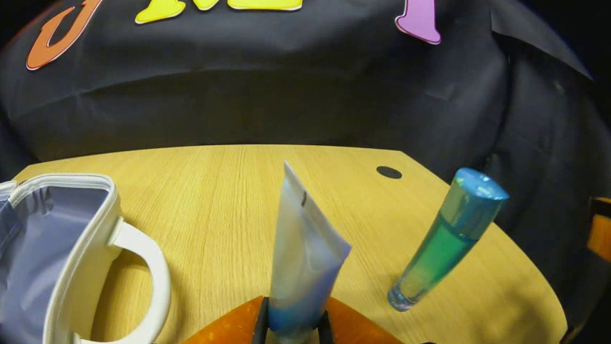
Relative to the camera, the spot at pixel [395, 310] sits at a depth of 15.5 centimeters.
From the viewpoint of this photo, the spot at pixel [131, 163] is 34.2 centimeters away.
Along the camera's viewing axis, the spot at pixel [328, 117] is 49.9 centimeters out.
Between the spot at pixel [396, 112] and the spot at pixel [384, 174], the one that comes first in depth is the spot at pixel [384, 174].
